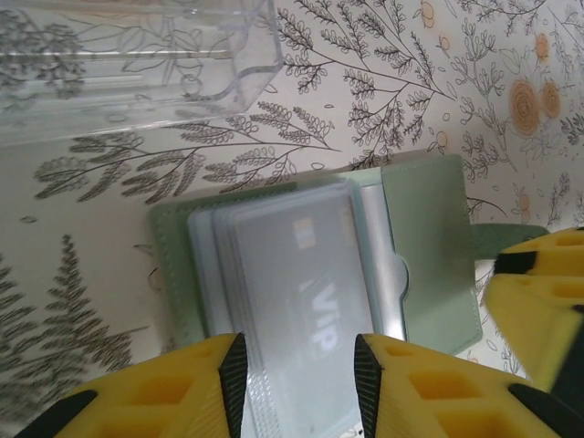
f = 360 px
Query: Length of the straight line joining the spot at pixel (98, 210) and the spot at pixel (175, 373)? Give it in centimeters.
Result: 6.3
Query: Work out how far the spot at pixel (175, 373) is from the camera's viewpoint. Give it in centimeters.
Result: 6.9
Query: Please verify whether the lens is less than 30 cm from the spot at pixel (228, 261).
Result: yes
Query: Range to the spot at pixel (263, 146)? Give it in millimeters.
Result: 138
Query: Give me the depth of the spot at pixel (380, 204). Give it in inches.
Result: 6.2
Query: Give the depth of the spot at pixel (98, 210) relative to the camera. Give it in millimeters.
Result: 108
